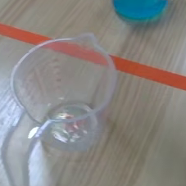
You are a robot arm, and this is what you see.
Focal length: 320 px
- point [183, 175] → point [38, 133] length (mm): 145
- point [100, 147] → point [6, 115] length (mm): 114
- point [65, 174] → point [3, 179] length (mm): 62
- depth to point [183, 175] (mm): 319
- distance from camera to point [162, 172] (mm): 322
